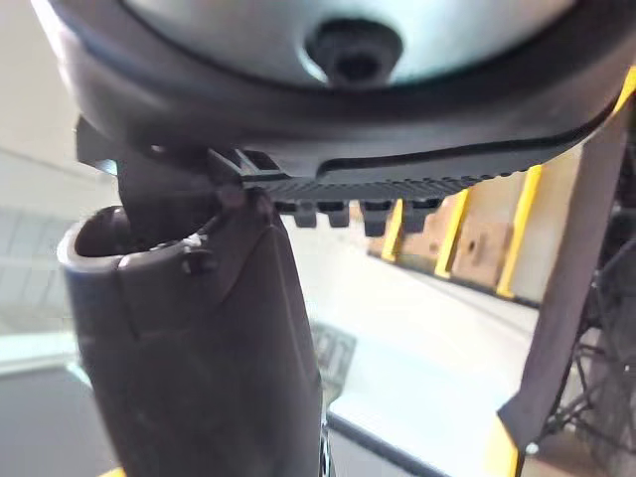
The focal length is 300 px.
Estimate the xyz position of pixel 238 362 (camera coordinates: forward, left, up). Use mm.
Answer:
(62, 17, -24)

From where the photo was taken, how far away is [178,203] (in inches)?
2.46

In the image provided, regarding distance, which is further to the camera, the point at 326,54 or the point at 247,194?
the point at 247,194

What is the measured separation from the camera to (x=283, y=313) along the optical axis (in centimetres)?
6.9

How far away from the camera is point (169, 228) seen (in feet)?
0.210

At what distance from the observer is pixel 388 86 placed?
5.5 cm

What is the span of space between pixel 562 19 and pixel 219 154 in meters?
0.063

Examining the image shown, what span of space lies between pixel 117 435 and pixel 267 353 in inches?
1.33

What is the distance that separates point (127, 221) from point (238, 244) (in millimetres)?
26

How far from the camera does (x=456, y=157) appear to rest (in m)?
0.066

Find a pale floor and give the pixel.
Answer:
(417, 338)

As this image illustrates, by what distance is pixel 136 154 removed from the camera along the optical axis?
0.061 m

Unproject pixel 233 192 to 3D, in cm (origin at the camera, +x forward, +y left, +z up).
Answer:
(6.6, 2.0, 1.1)

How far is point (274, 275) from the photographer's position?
2.75 inches

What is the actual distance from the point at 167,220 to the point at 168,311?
0.022 meters

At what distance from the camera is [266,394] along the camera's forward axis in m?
0.067

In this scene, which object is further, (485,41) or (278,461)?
(278,461)
